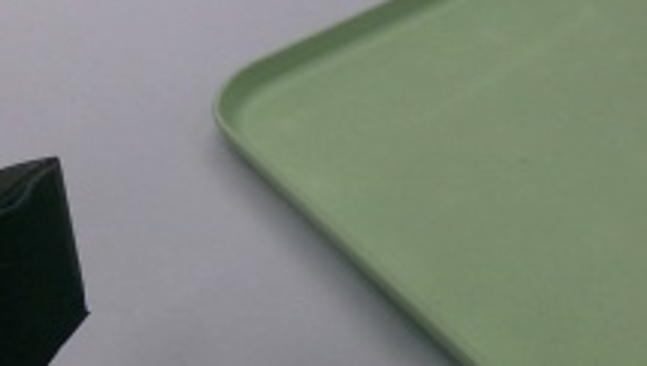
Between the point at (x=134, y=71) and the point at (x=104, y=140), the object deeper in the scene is the point at (x=134, y=71).
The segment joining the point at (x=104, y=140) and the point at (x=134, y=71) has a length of 55 millimeters.
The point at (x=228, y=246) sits 218 millimeters from the camera.
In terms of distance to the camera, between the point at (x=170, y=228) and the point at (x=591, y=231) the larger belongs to the point at (x=170, y=228).
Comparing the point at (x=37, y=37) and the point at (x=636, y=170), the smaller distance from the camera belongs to the point at (x=636, y=170).
